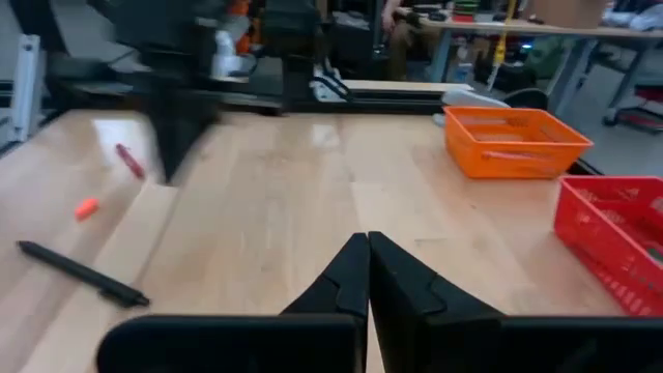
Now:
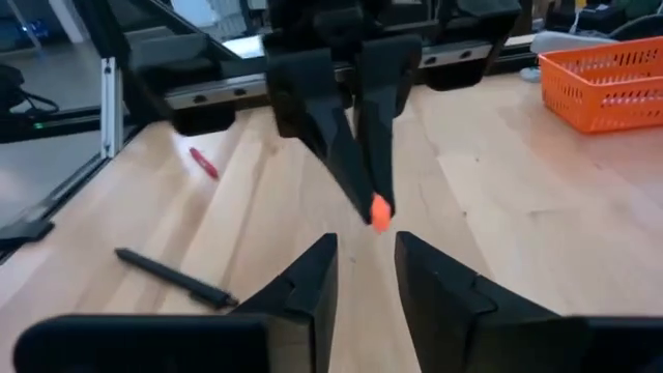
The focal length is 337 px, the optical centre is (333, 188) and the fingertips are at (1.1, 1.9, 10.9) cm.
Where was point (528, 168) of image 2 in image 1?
[423, 202]
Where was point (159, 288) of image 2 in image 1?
[66, 284]
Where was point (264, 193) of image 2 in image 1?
[189, 199]
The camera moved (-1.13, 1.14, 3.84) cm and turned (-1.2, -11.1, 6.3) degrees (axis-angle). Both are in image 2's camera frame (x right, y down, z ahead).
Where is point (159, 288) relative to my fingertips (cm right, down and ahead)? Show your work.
In image 1: (66, 284)
Lens distortion: small, but the shift is too small to rely on once the turn is undone
Depth ≈ 25.5 cm
Right of the camera = (x − centre x) × depth / focal length = (159 − 333) × 25.5 / 337 = -13.2 cm
Down from the camera = (y − centre y) × depth / focal length = (288 − 188) × 25.5 / 337 = 7.6 cm
Offset = (right, down, depth) − fingertips = (-13.2, 7.6, 25.5) − (1.1, 1.9, 10.9) = (-14.3, 5.7, 14.6) cm
Would closing now pinch that exact spot? no
